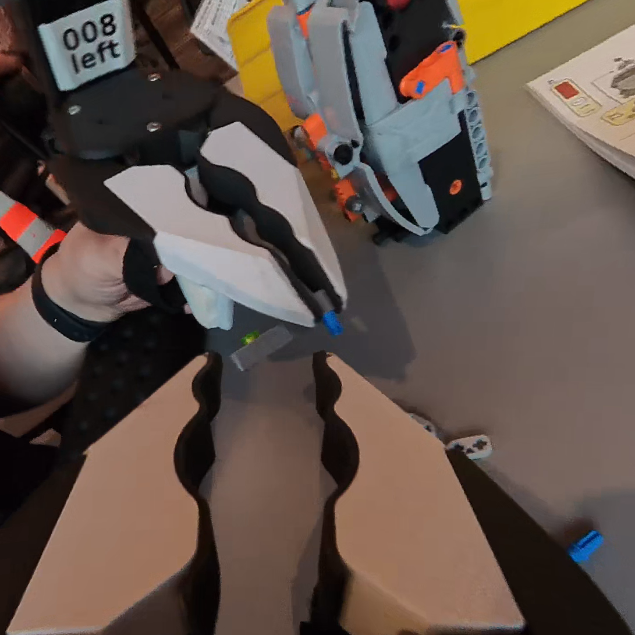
**Question:** Let me know the depth of the grey-orange model @ column 387, row 104.
**Answer:** approx. 21.0 centimeters

**Question:** what is distance between the blue pin @ column 332, row 320 and the spot at pixel column 322, row 116
**Answer:** approx. 10.8 centimeters

**Question:** What's the camera's distance to the blue pin @ column 332, row 320?
**Answer:** approx. 15.9 centimeters

